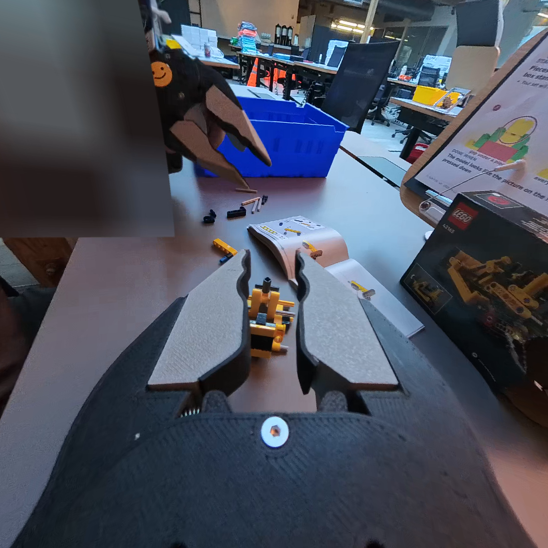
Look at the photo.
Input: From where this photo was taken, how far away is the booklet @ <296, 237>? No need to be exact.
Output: around 0.30 m
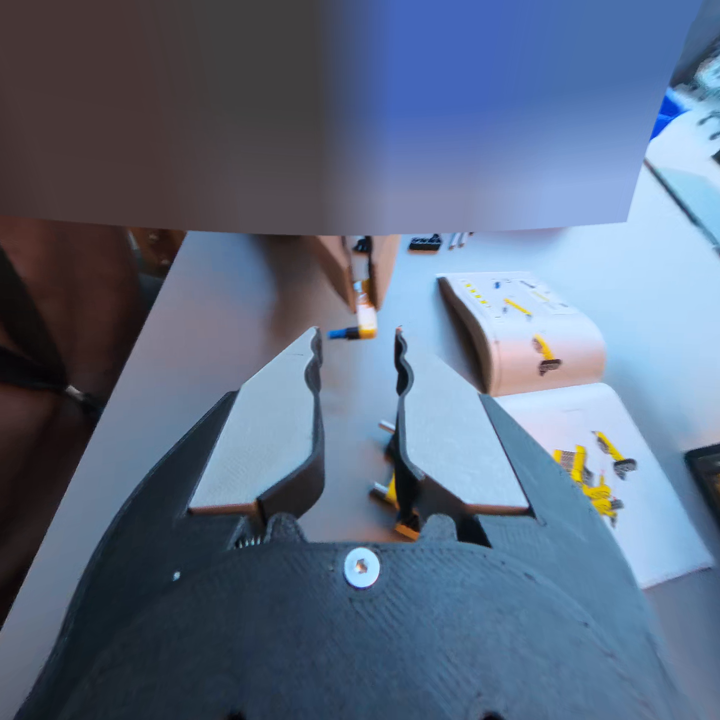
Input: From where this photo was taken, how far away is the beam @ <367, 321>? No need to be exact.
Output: around 0.16 m
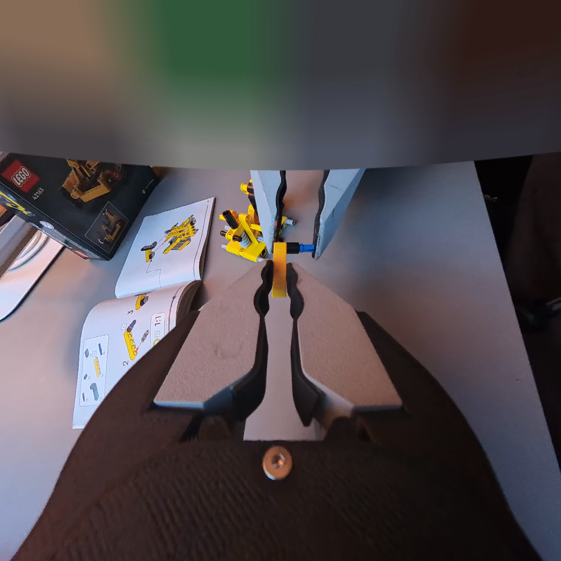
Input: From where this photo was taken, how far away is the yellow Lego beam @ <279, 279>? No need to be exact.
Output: around 0.14 m
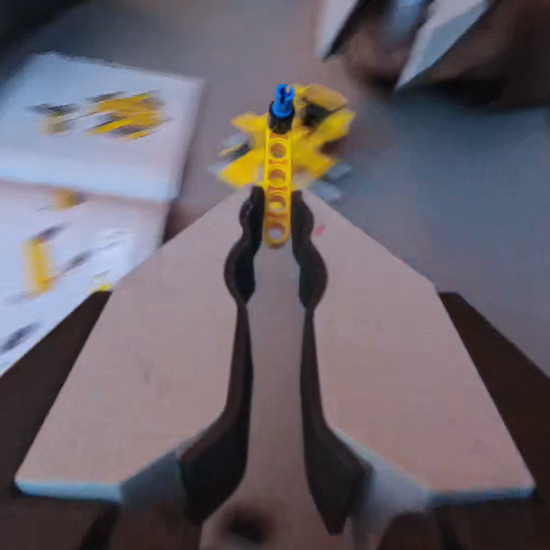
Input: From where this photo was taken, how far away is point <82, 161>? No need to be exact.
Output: around 0.27 m
